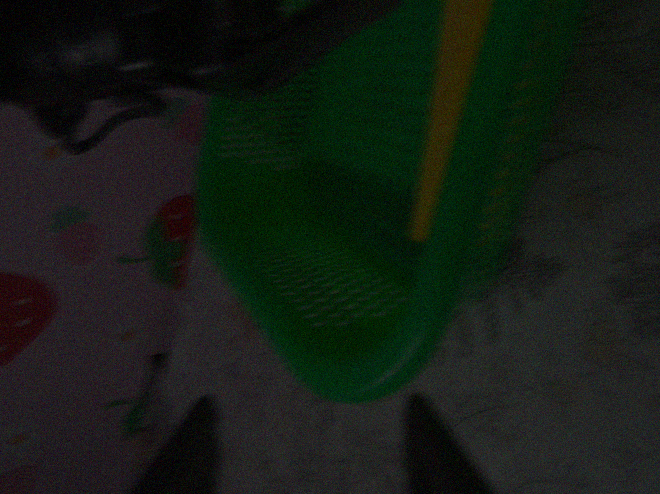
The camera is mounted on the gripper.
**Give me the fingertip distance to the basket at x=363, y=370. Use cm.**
5.7 cm in a straight line.

